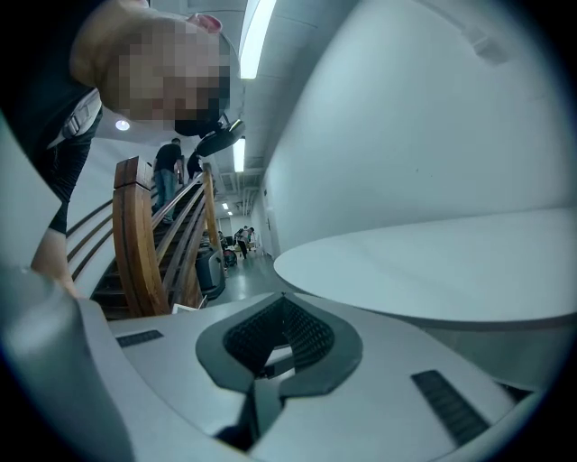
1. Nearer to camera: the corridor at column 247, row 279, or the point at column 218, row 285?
the point at column 218, row 285
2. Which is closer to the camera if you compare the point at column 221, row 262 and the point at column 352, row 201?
the point at column 352, row 201
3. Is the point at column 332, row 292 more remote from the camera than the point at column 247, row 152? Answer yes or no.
no
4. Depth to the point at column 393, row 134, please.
47 cm
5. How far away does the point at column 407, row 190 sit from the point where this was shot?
49 cm
